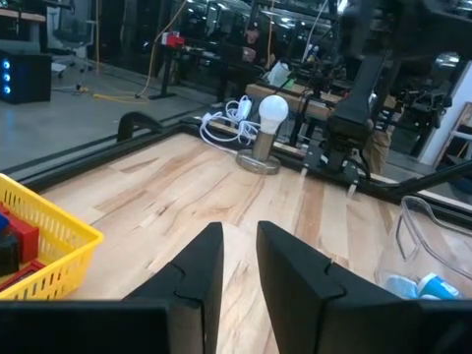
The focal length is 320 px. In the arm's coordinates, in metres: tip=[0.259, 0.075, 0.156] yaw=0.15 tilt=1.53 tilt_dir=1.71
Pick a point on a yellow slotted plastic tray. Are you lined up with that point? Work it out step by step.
Yellow slotted plastic tray: at (69, 239)
Where the gripper would land, going straight down: below the picture
Offset right in the picture ≈ -0.117 m
Offset up in the picture ≈ 0.154 m
Picture right, in the arm's axes = (cos(yaw), sin(yaw)) = (cos(0.15), sin(0.15)) = (0.989, 0.149)
Picture up, in the arm's axes = (-sin(yaw), cos(yaw)) = (-0.149, 0.989)
Move = offset right × picture right + offset up × picture up = -0.117 × (0.989, 0.149) + 0.154 × (-0.149, 0.989) = (-0.139, 0.135) m
New position = tip + move = (0.259, 0.075) + (-0.139, 0.135) = (0.120, 0.210) m
Length of the move = √((-0.139)² + 0.135²) = 0.194 m
Lined up (within 0.02 m)? 0.194 ≥ 0.02, so no
